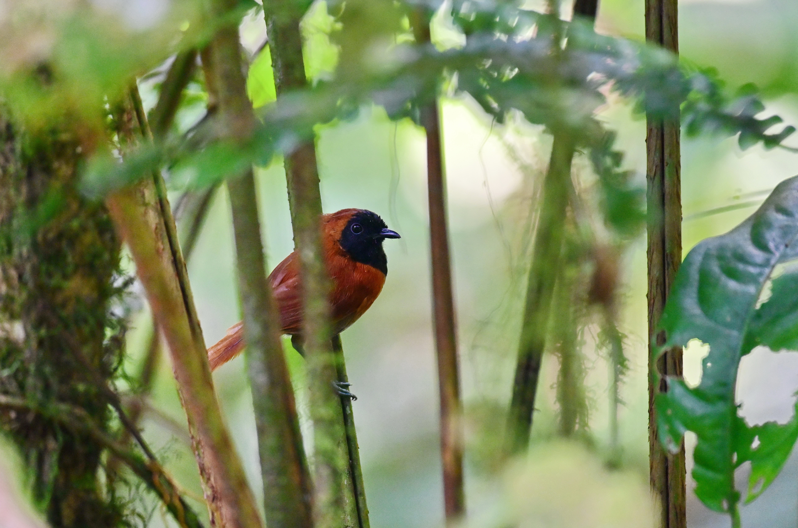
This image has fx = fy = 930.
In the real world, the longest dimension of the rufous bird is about 0.12 m.
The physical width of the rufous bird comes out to 0.05 m.
